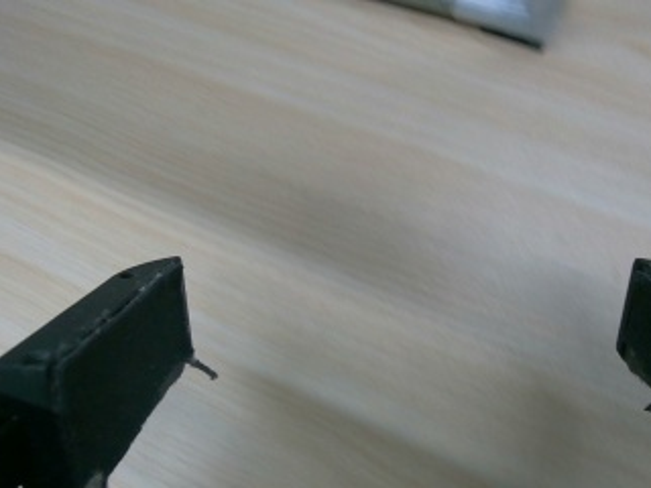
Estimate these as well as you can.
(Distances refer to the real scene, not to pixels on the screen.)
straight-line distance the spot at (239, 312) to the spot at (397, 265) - 47 mm
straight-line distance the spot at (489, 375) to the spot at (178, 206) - 105 mm
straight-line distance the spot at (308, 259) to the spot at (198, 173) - 48 mm
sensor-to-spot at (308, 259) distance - 131 mm
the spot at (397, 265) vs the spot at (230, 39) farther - The spot at (230, 39)
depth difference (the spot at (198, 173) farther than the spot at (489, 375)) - 33 mm
